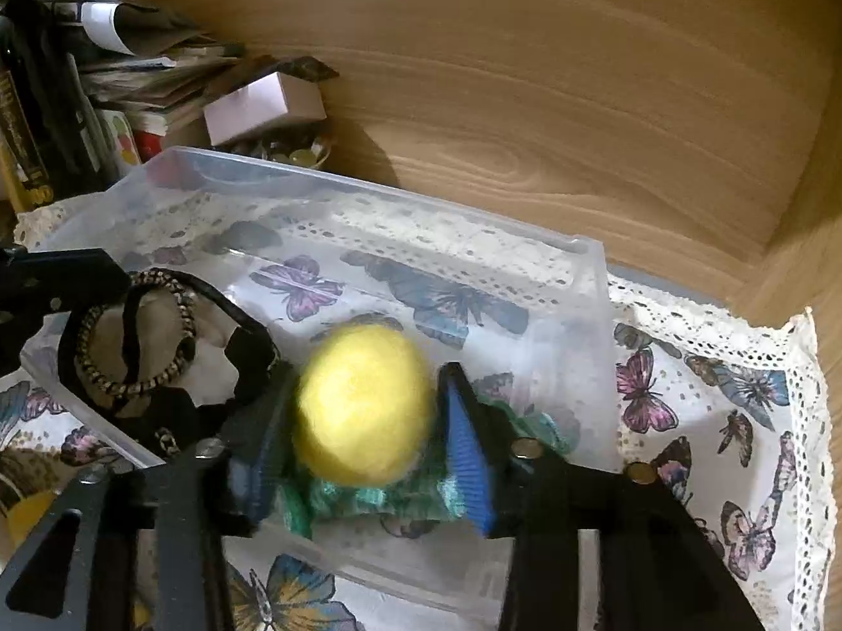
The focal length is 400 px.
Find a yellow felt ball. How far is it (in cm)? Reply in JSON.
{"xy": [366, 404], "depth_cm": 9.1}
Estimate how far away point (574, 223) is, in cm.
30.3
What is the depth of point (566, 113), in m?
0.251
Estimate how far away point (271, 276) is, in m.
0.246
